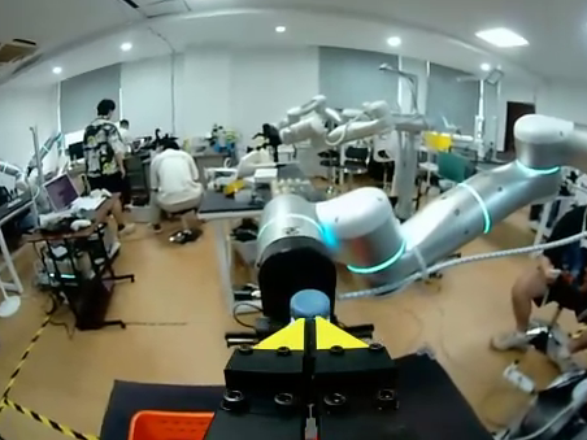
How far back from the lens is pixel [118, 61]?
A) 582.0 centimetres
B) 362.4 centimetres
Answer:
B)
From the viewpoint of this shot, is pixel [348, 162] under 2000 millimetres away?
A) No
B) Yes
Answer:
A)
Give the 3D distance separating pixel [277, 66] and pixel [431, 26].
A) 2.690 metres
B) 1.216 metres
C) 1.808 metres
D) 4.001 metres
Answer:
A)
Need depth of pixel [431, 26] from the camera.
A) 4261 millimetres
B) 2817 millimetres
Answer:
B)
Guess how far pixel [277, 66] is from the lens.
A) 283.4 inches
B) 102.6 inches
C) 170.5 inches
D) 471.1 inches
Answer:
C)
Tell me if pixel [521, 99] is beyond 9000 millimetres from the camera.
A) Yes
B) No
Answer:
B)
